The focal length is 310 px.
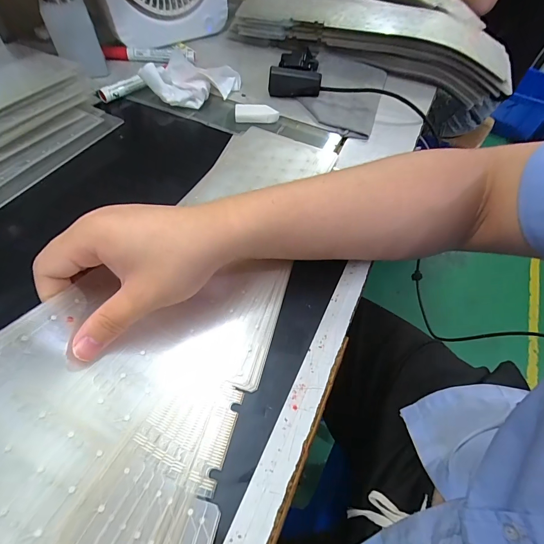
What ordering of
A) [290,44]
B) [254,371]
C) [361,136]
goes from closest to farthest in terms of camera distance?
[254,371] < [361,136] < [290,44]

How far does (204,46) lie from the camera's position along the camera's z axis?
0.520 meters

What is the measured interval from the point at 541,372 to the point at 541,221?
48.08 inches

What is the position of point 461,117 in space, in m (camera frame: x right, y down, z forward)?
(0.625, -0.507, 1.033)

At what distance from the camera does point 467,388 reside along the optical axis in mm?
408

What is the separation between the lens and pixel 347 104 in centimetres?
42.9

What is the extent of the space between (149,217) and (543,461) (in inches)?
11.84

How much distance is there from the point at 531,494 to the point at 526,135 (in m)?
2.629

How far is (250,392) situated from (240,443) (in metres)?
0.031

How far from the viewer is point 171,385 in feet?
0.682

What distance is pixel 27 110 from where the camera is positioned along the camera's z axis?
30.8cm

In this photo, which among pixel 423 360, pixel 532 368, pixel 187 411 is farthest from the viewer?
pixel 532 368

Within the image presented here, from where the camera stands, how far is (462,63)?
0.452 m

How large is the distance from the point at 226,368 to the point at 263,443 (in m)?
0.053

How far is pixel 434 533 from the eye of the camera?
284mm

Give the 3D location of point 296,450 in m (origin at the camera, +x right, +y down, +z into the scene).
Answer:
(0.016, 0.113, 0.198)

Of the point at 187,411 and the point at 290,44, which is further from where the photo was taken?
the point at 290,44

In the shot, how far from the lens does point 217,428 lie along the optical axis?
0.199 m

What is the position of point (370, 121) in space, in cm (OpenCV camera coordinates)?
(13.1, -20.0, 41.8)

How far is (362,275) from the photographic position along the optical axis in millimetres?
277

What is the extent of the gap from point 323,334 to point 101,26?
0.545 metres

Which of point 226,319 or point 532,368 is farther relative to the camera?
point 532,368

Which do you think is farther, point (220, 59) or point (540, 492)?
point (220, 59)
